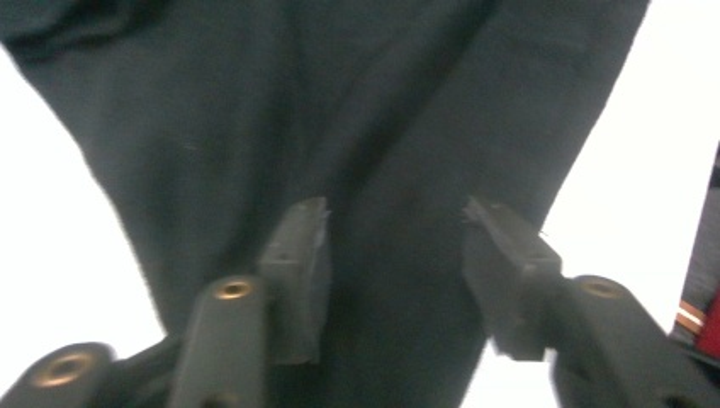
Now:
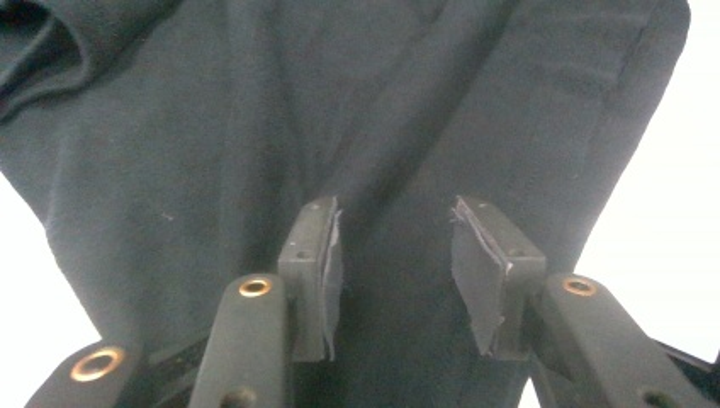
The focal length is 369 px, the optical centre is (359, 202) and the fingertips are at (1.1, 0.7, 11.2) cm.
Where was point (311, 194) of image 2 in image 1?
[310, 140]
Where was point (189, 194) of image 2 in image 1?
[208, 131]
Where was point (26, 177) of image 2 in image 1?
[67, 107]
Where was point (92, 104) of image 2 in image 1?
[127, 50]
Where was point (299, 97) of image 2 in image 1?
[308, 55]
